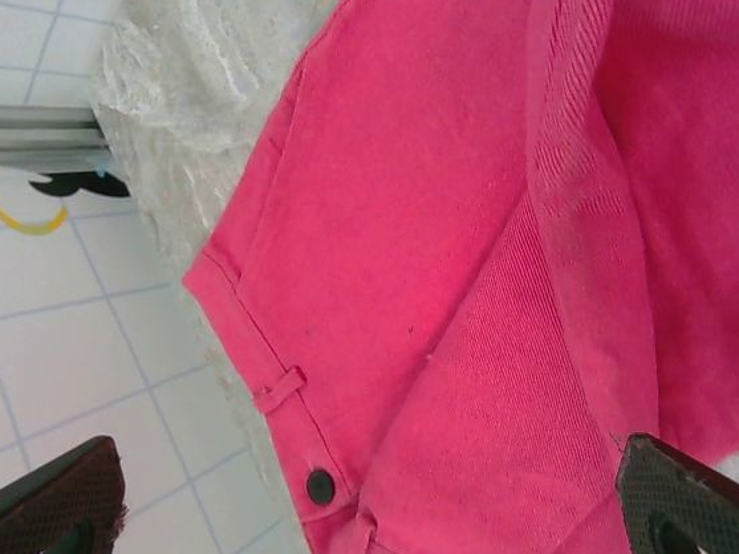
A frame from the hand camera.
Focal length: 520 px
the move, not forward, that aims the claw at the waistband button @ (321, 487)? Left by 27 mm, down by 175 mm
Determine the axial distance between the fingertips and the waistband button @ (321, 487). 152 mm
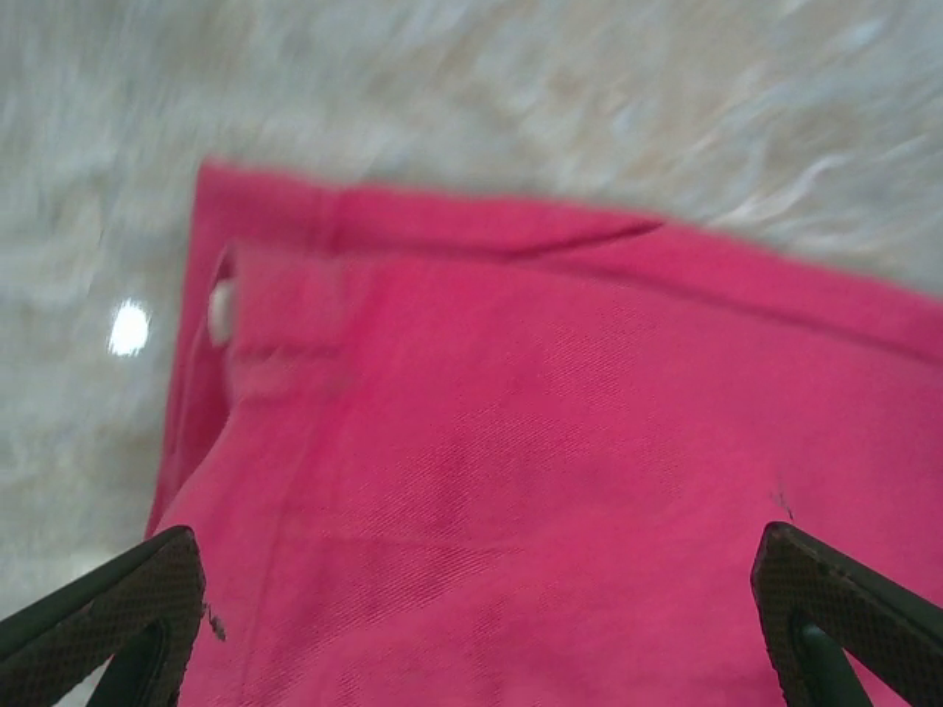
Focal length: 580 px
Determine the axial distance between the fingertips and the pants @ (560, 472). 120 mm
